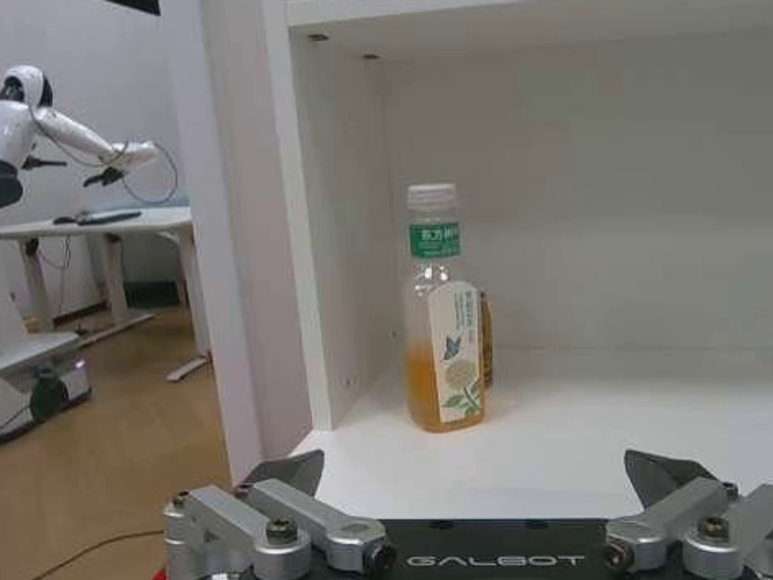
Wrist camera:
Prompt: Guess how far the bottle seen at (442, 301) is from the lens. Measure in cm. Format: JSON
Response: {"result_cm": 51.7}

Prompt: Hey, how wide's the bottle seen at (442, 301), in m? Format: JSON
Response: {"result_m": 0.062}

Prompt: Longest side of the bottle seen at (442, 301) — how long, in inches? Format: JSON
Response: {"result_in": 8.1}

